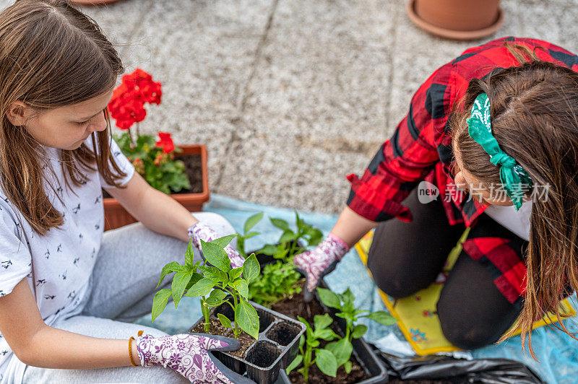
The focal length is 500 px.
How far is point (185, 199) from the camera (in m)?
1.609
